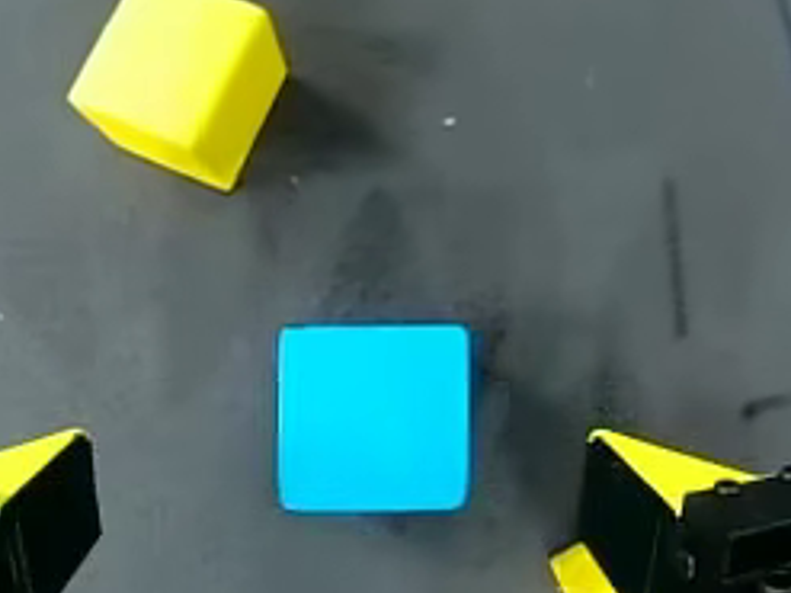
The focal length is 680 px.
| required jaw opening for the blue cube at (376, 395) (centimetres) | 3 |
